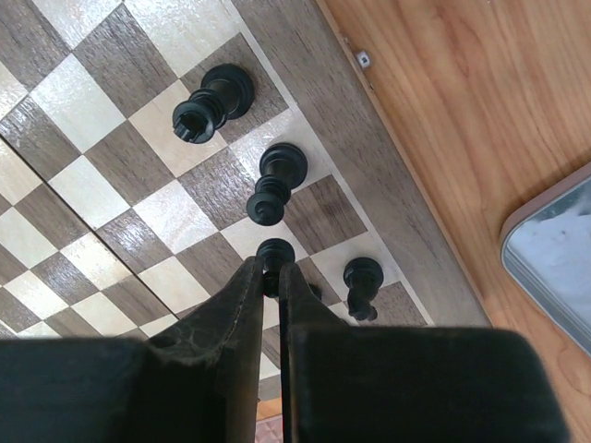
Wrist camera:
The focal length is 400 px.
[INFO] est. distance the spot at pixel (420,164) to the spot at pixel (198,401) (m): 0.151
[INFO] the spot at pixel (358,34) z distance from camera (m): 0.152
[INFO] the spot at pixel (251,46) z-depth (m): 0.136
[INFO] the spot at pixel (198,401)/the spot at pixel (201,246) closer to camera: spot at pixel (198,401)
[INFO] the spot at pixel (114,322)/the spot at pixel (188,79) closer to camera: spot at pixel (188,79)
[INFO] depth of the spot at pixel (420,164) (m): 0.176
